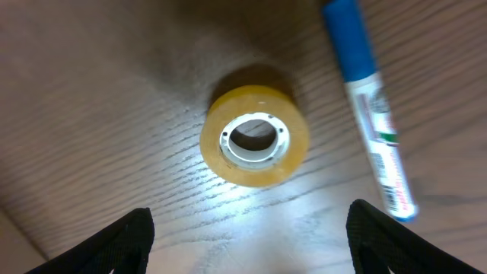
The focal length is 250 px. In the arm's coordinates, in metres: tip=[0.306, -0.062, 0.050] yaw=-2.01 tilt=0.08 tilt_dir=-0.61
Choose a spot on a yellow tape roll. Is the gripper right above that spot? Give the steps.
Yellow tape roll: at (251, 168)
Going straight down, the gripper lands at: (240, 172)
Offset right in the image ≈ 0.006 m
Offset up in the image ≈ 0.001 m
Image right, in the arm's axes = (cos(yaw), sin(yaw)) = (cos(-2.01), sin(-2.01)) = (-0.425, -0.905)
Image up, in the arm's axes = (-sin(yaw), cos(yaw)) = (0.905, -0.425)
Move = offset right × image right + offset up × image up = 0.006 × (-0.425, -0.905) + 0.001 × (0.905, -0.425) = (-0.002, -0.006) m
Goal = tip + move = (0.306, -0.062) + (-0.002, -0.006) = (0.304, -0.068) m
Length of the move = √((-0.002)² + (-0.006)²) = 0.006 m
Lined up (within 0.02 m)? 0.006 < 0.02, so yes
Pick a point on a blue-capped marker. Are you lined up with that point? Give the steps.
Blue-capped marker: at (351, 42)
Going straight down, the gripper lands at: (240, 172)
Offset right in the image ≈ 0.052 m
Offset up in the image ≈ 0.066 m
Image right, in the arm's axes = (cos(yaw), sin(yaw)) = (cos(-2.01), sin(-2.01)) = (-0.425, -0.905)
Image up, in the arm's axes = (-sin(yaw), cos(yaw)) = (0.905, -0.425)
Move = offset right × image right + offset up × image up = 0.052 × (-0.425, -0.905) + 0.066 × (0.905, -0.425) = (0.038, -0.075) m
Goal = tip + move = (0.306, -0.062) + (0.038, -0.075) = (0.344, -0.137) m
Length of the move = √(0.038² + (-0.075)²) = 0.084 m
Lined up (within 0.02 m)? 0.084 ≥ 0.02, so no
